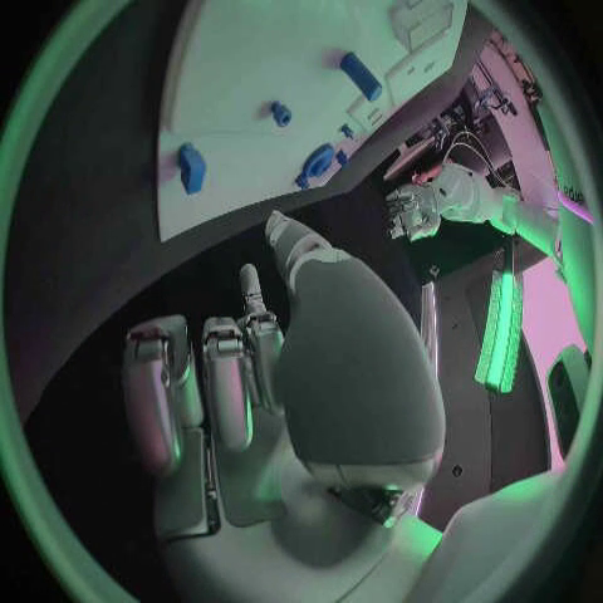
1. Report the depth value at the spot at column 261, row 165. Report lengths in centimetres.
18
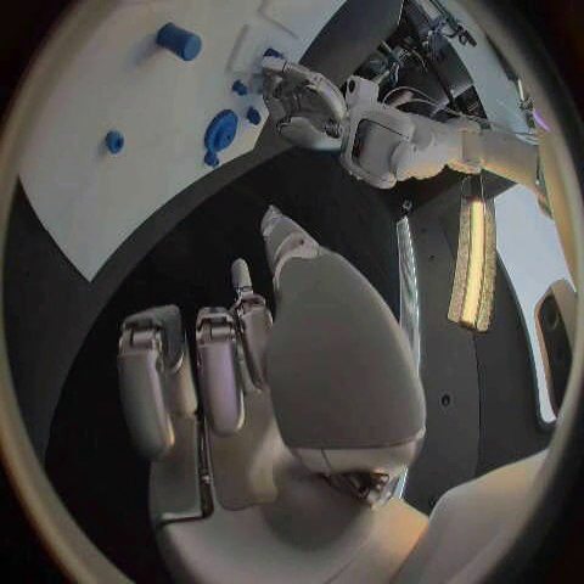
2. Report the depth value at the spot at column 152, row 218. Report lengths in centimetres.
21
